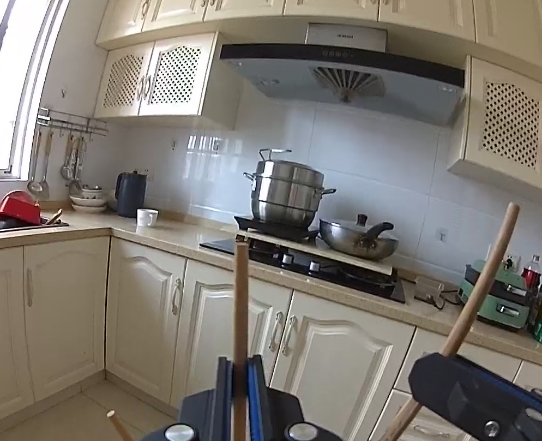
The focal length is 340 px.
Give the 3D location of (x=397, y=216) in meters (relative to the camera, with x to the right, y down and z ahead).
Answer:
(0.588, -0.036, 1.493)

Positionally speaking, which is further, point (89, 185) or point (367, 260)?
point (89, 185)

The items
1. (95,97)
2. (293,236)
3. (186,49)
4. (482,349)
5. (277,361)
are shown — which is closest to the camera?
(482,349)

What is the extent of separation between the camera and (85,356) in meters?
1.25

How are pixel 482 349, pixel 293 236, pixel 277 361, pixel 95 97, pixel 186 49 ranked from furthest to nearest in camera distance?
pixel 95 97, pixel 186 49, pixel 293 236, pixel 277 361, pixel 482 349

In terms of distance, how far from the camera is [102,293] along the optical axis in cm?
131.5

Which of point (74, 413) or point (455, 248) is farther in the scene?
point (455, 248)

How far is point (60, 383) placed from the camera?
110.9 centimetres

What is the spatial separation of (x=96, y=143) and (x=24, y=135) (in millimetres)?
474

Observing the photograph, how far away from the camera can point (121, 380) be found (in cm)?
134.6

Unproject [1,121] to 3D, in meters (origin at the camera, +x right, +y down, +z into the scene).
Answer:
(-1.317, -0.587, 1.257)

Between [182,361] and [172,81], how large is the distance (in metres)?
1.31

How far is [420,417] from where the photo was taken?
90.5 centimetres

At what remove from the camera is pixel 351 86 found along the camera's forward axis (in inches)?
51.66

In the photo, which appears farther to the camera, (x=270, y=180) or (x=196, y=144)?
(x=196, y=144)

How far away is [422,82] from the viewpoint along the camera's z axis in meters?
1.03

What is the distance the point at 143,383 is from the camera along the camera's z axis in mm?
1299

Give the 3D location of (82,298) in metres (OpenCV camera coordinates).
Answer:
(-0.776, 0.297, 1.203)

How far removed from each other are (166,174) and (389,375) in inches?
63.00

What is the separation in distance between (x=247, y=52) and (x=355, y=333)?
1.08 meters

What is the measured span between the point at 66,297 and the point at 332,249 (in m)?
1.05

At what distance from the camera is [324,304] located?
3.338ft

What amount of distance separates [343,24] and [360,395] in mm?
1376
